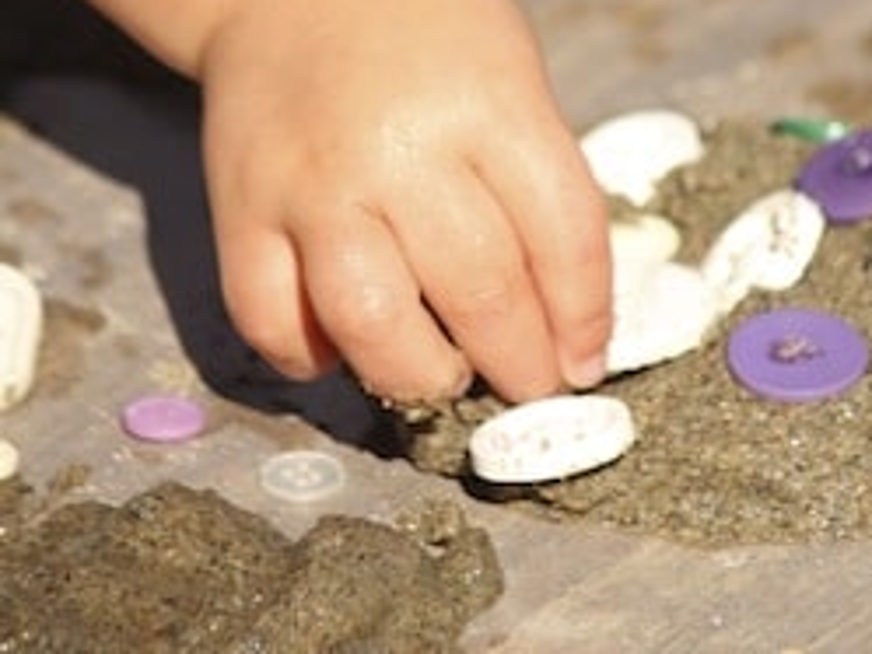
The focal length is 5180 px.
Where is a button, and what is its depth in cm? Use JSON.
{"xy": [551, 438], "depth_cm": 83.1}
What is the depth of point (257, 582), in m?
0.810
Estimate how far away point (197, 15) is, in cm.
87.7
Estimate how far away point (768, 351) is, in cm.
85.4
